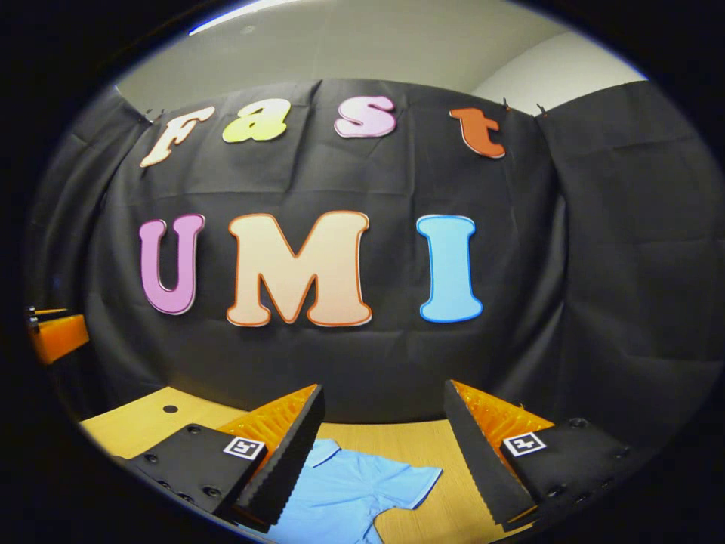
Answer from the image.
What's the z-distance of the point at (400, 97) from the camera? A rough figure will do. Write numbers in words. seven hundred fifteen millimetres
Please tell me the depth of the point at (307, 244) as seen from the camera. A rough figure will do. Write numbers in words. five hundred seventy-three millimetres
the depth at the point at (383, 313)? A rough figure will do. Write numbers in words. five hundred sixty millimetres
